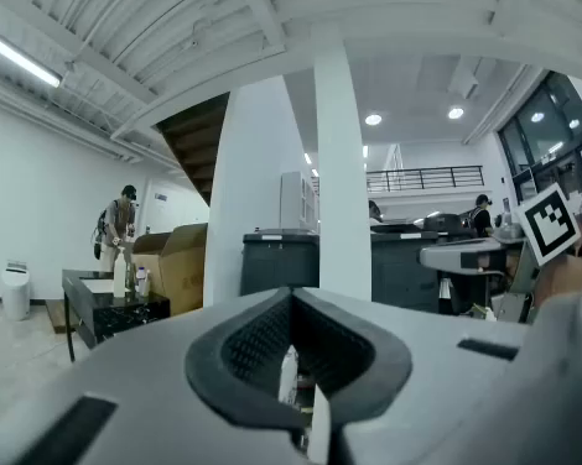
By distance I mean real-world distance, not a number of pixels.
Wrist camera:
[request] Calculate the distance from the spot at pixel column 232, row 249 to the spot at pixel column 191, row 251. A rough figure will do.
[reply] 32 cm
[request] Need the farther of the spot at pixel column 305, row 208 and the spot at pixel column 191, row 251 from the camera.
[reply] the spot at pixel column 305, row 208
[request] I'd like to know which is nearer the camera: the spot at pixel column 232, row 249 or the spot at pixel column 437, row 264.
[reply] the spot at pixel column 437, row 264
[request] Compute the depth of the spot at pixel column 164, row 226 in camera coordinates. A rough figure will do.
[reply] 375 cm
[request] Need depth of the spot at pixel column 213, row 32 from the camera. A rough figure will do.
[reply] 97 cm
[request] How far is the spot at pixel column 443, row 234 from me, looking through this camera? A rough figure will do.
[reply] 117 cm
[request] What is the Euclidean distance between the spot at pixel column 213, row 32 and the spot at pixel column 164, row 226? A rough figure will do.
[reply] 389 cm
